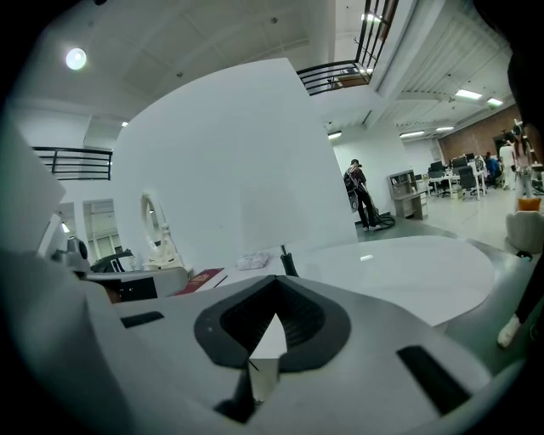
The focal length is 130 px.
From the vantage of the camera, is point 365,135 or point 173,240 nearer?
point 173,240

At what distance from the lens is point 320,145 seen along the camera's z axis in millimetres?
595

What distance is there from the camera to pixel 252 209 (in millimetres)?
313

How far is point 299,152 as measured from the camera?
0.629 m

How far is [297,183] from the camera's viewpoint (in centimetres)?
65.5

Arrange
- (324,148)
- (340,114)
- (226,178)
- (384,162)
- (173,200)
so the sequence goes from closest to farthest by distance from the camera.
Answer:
1. (324,148)
2. (226,178)
3. (173,200)
4. (340,114)
5. (384,162)

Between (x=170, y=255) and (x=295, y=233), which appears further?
(x=170, y=255)

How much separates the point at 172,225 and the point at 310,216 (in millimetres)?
1156

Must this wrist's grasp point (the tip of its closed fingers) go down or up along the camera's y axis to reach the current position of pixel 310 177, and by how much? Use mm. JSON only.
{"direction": "up", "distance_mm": 246}

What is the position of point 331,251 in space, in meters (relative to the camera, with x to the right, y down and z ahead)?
(0.279, 0.180, 0.581)

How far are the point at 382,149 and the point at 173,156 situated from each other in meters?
4.194

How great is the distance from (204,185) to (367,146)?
147.49 inches

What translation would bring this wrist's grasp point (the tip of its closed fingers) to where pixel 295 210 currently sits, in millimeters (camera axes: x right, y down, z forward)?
(57, -64, 195)

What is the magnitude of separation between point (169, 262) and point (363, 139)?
4.375 metres

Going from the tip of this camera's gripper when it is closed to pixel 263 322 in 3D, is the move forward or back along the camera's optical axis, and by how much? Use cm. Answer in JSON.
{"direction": "back", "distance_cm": 2.1}

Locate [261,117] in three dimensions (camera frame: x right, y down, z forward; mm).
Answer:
(-77, -578, 656)

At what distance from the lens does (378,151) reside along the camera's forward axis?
2.572 m

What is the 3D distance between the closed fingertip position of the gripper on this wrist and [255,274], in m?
0.550

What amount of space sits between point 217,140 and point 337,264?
985mm

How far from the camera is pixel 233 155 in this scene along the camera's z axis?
734mm

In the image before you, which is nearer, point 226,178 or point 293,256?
point 293,256

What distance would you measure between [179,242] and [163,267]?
0.285 metres

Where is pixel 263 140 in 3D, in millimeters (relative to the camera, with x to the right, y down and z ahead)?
(-60, -423, 671)

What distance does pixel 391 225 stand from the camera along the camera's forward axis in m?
2.326

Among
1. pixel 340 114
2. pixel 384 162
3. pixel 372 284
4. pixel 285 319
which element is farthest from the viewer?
pixel 384 162

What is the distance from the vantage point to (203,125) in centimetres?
77.2

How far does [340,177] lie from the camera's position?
1.937 ft
